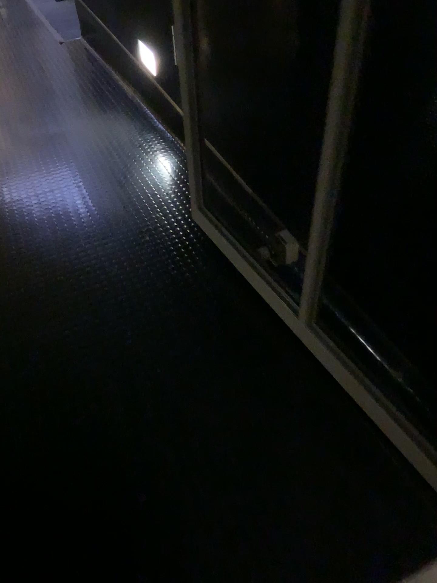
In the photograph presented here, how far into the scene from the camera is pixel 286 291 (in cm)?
147

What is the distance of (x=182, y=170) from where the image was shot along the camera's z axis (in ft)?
7.48

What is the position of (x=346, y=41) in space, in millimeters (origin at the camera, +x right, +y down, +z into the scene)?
(227, -432, 854)

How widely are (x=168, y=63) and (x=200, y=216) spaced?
1334 mm

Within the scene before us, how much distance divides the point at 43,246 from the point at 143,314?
61 centimetres

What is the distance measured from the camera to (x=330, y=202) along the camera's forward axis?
1.08 meters

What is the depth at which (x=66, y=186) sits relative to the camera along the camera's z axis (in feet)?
7.56

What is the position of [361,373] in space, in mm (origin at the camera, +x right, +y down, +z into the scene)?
(381, 232, 1274)

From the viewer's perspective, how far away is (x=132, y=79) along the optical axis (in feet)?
9.80

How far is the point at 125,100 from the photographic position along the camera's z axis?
304 cm

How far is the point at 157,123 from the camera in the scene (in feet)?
8.96

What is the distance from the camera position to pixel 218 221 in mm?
1727

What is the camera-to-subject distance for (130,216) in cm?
207

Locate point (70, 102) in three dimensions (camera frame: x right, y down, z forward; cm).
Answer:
(-94, -117, 310)
